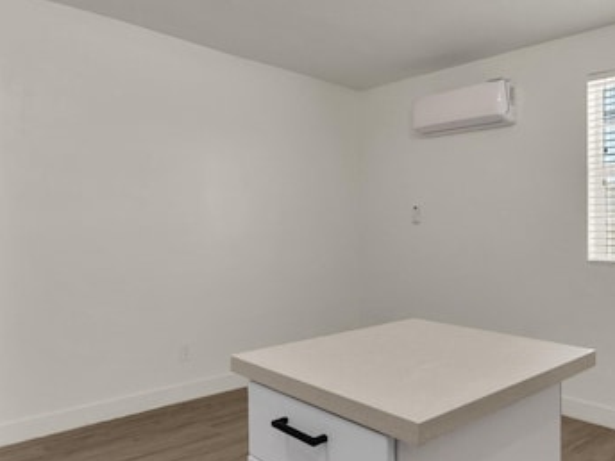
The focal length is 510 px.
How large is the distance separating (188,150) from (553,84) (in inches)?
102

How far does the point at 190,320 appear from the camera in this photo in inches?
146

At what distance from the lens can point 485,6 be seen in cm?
289

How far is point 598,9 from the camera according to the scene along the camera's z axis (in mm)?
2868

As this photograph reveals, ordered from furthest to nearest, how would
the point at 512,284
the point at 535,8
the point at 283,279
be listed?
the point at 283,279, the point at 512,284, the point at 535,8

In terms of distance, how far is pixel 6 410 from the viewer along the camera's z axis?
9.74ft

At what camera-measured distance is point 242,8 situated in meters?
3.05

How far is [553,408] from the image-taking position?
4.09ft

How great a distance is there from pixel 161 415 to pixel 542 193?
295 centimetres

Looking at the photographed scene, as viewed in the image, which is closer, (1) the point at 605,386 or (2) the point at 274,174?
(1) the point at 605,386

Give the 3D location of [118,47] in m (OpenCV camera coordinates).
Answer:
(-1.21, -1.19, 3.36)

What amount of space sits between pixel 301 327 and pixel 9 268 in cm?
223

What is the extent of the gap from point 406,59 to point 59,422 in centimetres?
340

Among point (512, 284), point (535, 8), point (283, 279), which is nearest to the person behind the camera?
point (535, 8)

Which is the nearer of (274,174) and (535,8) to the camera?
(535,8)

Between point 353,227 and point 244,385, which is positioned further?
point 353,227

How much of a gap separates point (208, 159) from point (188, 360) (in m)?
1.45

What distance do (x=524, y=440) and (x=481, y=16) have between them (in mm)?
2668

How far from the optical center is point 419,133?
4.19 metres

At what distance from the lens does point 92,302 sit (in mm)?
3276

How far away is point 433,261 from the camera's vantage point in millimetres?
4126

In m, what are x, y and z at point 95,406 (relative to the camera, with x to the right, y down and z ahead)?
(-1.30, 1.09, 3.28)

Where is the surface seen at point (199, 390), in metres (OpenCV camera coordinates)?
(-0.77, 1.15, 3.75)
